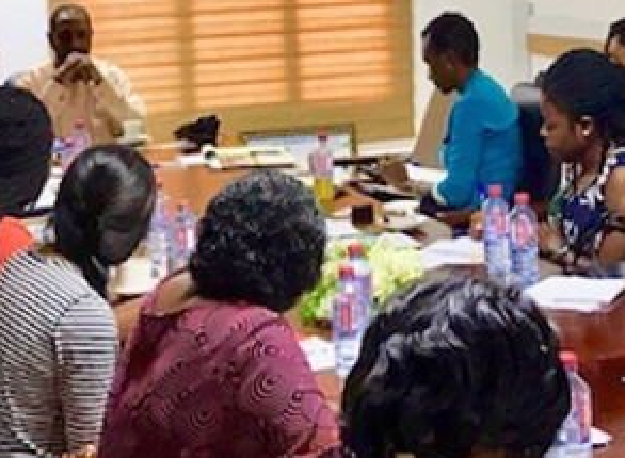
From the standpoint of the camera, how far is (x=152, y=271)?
12.7 feet

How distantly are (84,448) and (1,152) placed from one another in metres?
0.68

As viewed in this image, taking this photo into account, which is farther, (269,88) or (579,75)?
(269,88)

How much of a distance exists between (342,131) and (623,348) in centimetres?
517

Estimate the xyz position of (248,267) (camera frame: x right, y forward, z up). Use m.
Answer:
(-0.09, 2.11, -0.05)

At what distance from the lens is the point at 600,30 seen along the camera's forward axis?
7450mm

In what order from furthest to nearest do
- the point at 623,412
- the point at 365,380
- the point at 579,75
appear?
1. the point at 579,75
2. the point at 623,412
3. the point at 365,380

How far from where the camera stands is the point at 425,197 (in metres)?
4.64

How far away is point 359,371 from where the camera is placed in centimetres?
154

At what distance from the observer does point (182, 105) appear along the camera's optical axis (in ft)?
25.3

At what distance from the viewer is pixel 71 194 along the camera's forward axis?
2616mm

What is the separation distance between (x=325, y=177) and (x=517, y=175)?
60 cm

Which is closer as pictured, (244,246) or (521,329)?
(521,329)

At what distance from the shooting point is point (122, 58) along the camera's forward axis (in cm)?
757

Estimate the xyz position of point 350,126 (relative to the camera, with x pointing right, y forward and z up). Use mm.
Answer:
(196, 7954, 522)

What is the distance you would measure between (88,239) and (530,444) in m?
1.27

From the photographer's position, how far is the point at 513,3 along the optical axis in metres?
8.13

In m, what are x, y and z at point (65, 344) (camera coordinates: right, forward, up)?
(-0.40, 2.56, -0.19)

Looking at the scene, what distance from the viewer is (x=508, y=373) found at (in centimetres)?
150

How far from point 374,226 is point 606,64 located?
77 cm

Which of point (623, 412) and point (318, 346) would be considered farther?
point (318, 346)

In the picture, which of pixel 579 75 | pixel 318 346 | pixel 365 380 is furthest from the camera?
pixel 579 75

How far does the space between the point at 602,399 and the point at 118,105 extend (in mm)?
3867
